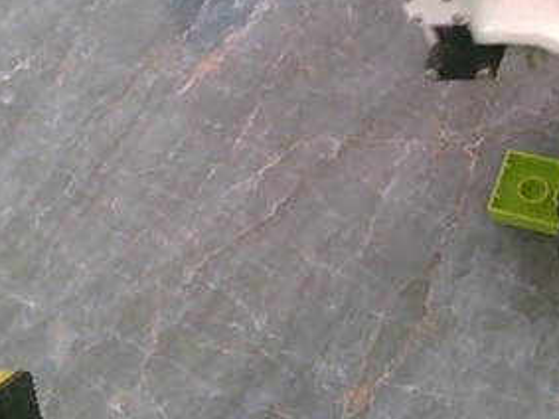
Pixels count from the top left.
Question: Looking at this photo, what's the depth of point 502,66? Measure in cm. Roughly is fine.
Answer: 38

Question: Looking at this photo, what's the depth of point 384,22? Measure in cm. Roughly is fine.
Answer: 42

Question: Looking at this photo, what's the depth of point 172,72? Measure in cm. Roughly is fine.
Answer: 45

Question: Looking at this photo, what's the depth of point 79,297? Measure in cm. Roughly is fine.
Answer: 39

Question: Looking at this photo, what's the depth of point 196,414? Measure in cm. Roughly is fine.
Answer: 34

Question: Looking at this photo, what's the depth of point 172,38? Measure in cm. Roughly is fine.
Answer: 46

